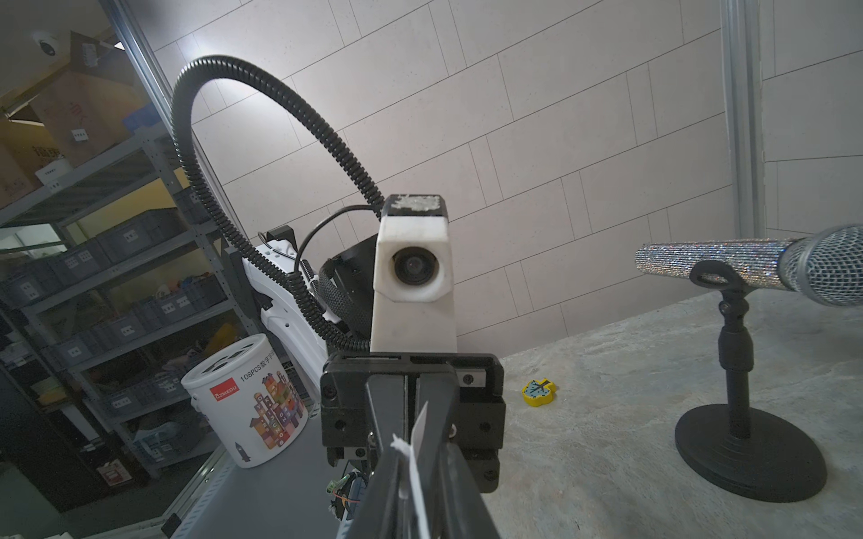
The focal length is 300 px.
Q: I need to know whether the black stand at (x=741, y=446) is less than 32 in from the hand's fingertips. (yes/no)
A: Yes
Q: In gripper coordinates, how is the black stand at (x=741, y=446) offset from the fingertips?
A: 13.9 in right, 8.1 in down, 6.4 in forward
